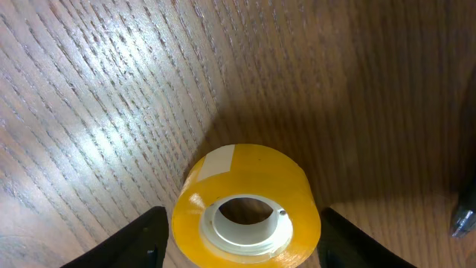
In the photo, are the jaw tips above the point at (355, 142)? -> No.
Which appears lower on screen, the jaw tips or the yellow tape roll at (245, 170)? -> The jaw tips.
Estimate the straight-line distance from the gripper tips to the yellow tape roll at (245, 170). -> 0.028 meters.
